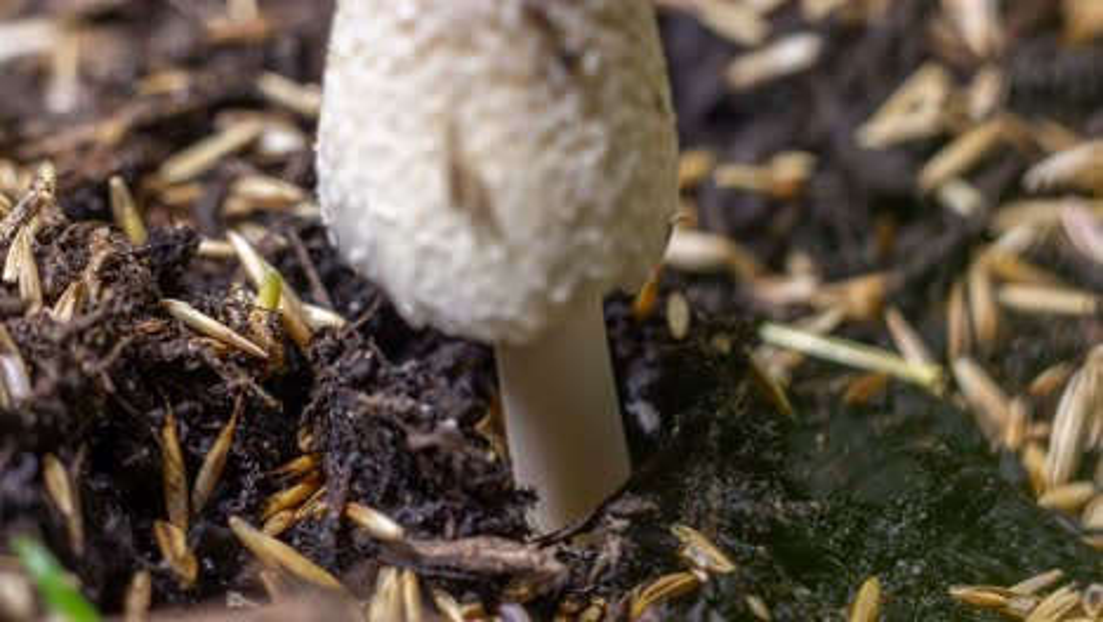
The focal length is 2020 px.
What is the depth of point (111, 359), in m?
0.154
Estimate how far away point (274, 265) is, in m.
0.183
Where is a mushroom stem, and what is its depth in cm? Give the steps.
Position in the image: (564, 415)
Edges: (566, 524), (580, 298)
Apparent size = sqrt((580 - 566)^2 + (524 - 298)^2) = 226 px
Physical size: about 1.9 cm
Distance from the camera = focal length * physical size / apparent size = 2020 * 1.9 / 226 = 17.0 cm
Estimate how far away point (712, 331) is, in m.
0.189
